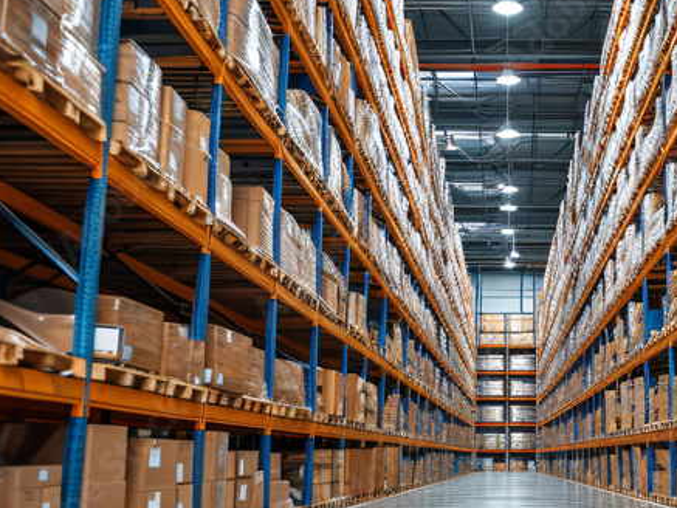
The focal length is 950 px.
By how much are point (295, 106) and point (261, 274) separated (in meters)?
1.82

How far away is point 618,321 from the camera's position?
14832mm

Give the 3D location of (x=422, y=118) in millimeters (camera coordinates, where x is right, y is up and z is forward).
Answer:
(1607, 2579, 18062)

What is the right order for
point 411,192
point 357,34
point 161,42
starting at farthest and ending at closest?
point 411,192 > point 357,34 > point 161,42

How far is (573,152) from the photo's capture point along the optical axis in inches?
868

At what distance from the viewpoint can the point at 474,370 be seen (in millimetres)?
31953

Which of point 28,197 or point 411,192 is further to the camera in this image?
point 411,192

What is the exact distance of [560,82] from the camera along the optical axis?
21246 mm

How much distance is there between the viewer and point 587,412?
19010 mm

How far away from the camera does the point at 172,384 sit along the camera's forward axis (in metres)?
5.48

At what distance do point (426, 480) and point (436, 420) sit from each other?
1811 millimetres

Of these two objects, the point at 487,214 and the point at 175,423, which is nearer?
the point at 175,423

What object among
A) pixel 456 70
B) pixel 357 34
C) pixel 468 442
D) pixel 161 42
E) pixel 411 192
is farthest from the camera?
pixel 468 442

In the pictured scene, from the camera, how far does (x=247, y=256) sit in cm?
711

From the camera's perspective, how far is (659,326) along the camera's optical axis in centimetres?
1186

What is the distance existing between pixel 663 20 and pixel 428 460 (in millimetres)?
12457

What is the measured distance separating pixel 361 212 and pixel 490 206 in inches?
731

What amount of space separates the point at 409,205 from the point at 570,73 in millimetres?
6376

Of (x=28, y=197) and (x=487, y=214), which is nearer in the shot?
(x=28, y=197)

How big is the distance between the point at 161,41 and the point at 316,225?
298 centimetres

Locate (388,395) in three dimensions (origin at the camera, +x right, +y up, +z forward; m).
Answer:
(0.85, -2.34, 15.90)

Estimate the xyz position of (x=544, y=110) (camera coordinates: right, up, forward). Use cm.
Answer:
(504, 351, 2284)

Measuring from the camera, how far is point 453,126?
79.4 ft
